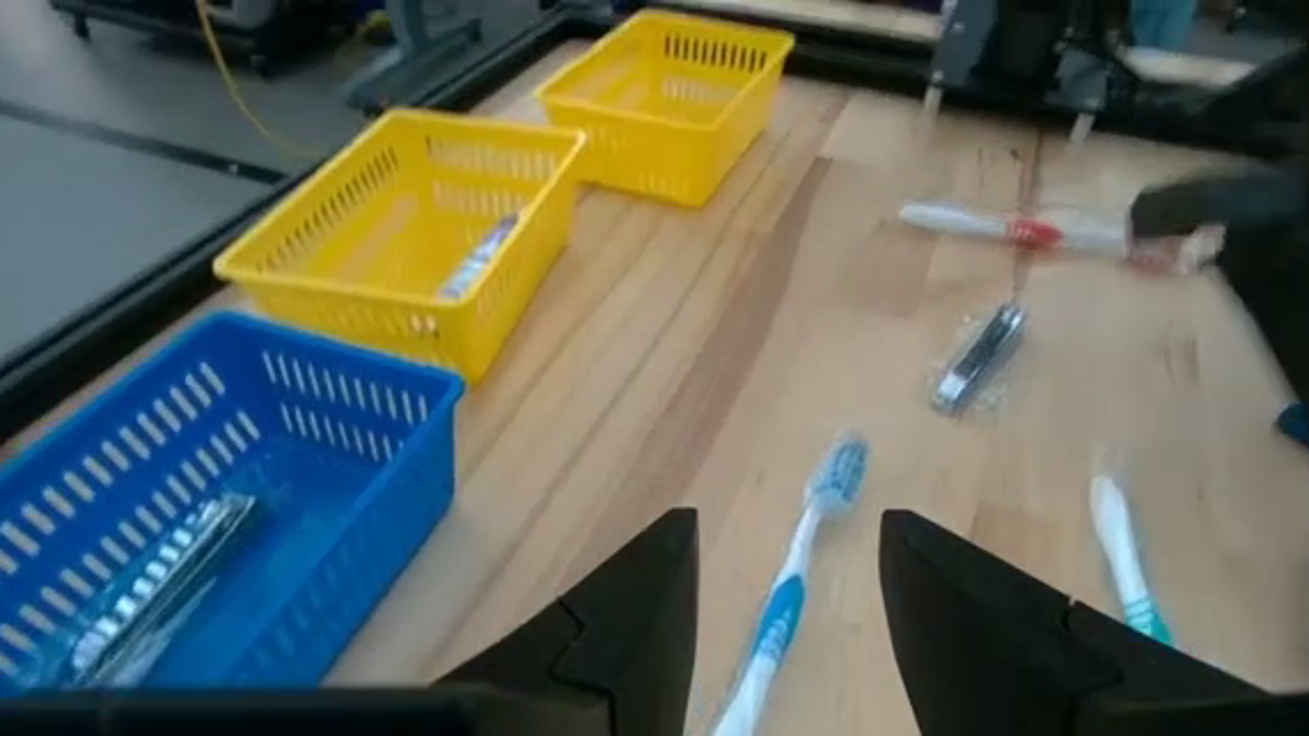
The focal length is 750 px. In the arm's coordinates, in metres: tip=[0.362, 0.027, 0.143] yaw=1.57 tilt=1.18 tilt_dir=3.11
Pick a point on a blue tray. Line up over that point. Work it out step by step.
Blue tray: pixel (273, 413)
Spot straight below the gripper: below the picture
Gap right in the picture ≈ -0.185 m
Gap up in the picture ≈ 0.154 m
Picture right, in the arm's axes = (cos(yaw), sin(yaw)) = (cos(1.57), sin(1.57)) = (0.001, 1.000)
Picture up, in the arm's axes = (-sin(yaw), cos(yaw)) = (-1.000, 0.001)
Move = gap right × picture right + gap up × picture up = -0.185 × (0.001, 1.000) + 0.154 × (-1.000, 0.001) = (-0.154, -0.185) m
New position = tip + move = (0.362, 0.027) + (-0.154, -0.185) = (0.208, -0.158) m
Length of the move = √((-0.154)² + (-0.185)²) = 0.241 m
Lined up before the move (within 0.02 m)? 0.241 ≥ 0.02, so no
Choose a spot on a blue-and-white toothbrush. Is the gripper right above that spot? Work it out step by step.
Blue-and-white toothbrush: pixel (1110, 503)
Spot straight below the gripper: below the picture
Gap right in the picture ≈ 0.152 m
Gap up in the picture ≈ 0.129 m
Picture right, in the arm's axes = (cos(yaw), sin(yaw)) = (cos(1.57), sin(1.57)) = (0.001, 1.000)
Picture up, in the arm's axes = (-sin(yaw), cos(yaw)) = (-1.000, 0.001)
Move = gap right × picture right + gap up × picture up = 0.152 × (0.001, 1.000) + 0.129 × (-1.000, 0.001) = (-0.129, 0.152) m
New position = tip + move = (0.362, 0.027) + (-0.129, 0.152) = (0.233, 0.179) m
Length of the move = √((-0.129)² + 0.152²) = 0.199 m
Lined up (within 0.02 m)? 0.199 ≥ 0.02, so no
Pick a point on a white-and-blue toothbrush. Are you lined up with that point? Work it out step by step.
White-and-blue toothbrush: pixel (835, 484)
Spot straight below the gripper: below the picture
Gap right in the picture ≈ 0.039 m
Gap up in the picture ≈ 0.128 m
Picture right, in the arm's axes = (cos(yaw), sin(yaw)) = (cos(1.57), sin(1.57)) = (0.001, 1.000)
Picture up, in the arm's axes = (-sin(yaw), cos(yaw)) = (-1.000, 0.001)
Move = gap right × picture right + gap up × picture up = 0.039 × (0.001, 1.000) + 0.128 × (-1.000, 0.001) = (-0.128, 0.039) m
New position = tip + move = (0.362, 0.027) + (-0.128, 0.039) = (0.234, 0.066) m
Length of the move = √((-0.128)² + 0.039²) = 0.134 m
Lined up (within 0.02 m)? 0.134 ≥ 0.02, so no
